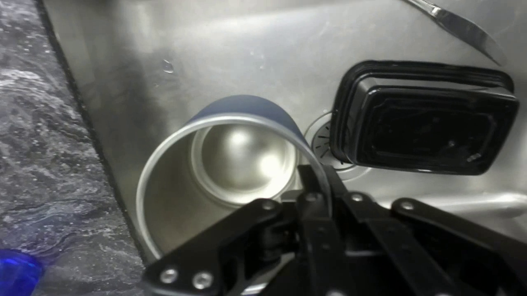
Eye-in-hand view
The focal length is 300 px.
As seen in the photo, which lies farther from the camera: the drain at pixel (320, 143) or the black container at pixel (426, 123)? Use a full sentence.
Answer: Of the drain at pixel (320, 143) and the black container at pixel (426, 123), the one farther from the camera is the drain.
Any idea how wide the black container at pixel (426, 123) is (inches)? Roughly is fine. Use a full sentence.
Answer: Edge to edge, the black container at pixel (426, 123) spans 5 inches.
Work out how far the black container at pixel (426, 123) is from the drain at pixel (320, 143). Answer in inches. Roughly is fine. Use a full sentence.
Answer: The drain at pixel (320, 143) lies at a distance from the black container at pixel (426, 123) of about 5 inches.
